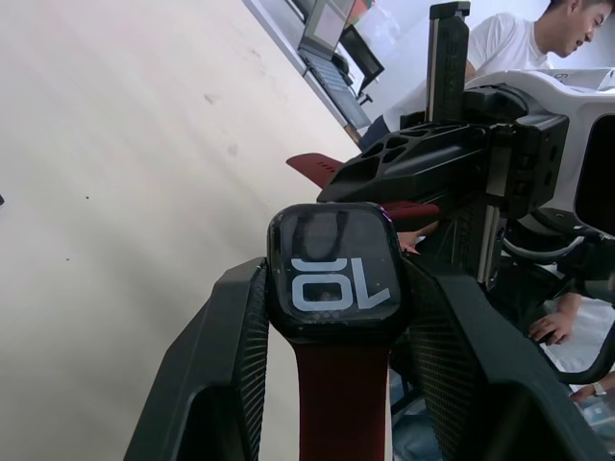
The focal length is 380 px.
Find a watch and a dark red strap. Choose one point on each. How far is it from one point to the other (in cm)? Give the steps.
Watch: at (338, 298), depth ≈ 8.6 cm
Dark red strap: at (342, 378), depth ≈ 9.0 cm
Gap across the image ≈ 2.0 cm
Depth gap = 9.0 − 8.6 = 0.4 cm
Straight-line distance = √(gap across the image² + depth gap²) = √(2.0² + 0.4²) = 2.0 cm
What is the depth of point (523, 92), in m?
0.14
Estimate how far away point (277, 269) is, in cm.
9.1
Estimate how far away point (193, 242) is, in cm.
21.2
